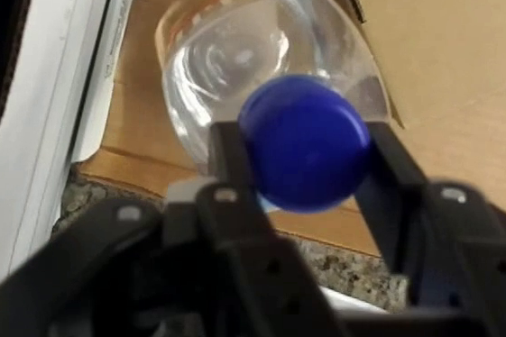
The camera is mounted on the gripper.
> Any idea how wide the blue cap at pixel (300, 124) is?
approximately 2.7 cm
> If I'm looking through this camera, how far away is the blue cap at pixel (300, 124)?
approximately 14.9 cm
